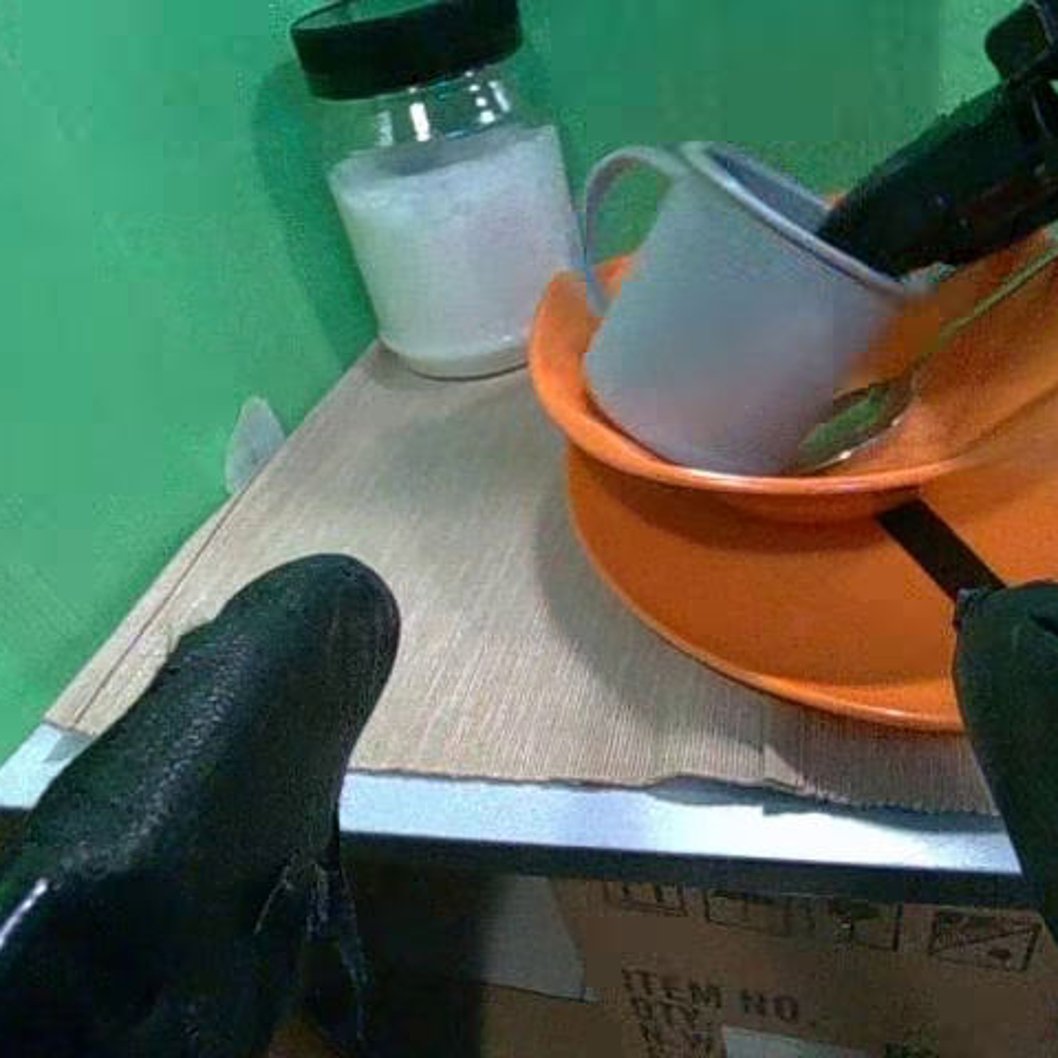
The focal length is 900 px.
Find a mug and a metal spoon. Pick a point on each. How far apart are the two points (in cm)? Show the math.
Mug: pixel (730, 336), depth ≈ 24.3 cm
Metal spoon: pixel (862, 417), depth ≈ 30.5 cm
Difference in the image plane ≈ 5.6 cm
Depth difference = 30.5 - 24.3 = 6.2 cm
Distance = √(difference in the image plane² + depth difference²) = √(5.6² + 6.2²) = 8.4 cm
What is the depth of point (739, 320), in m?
0.240
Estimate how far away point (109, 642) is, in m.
0.316
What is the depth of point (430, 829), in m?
0.243
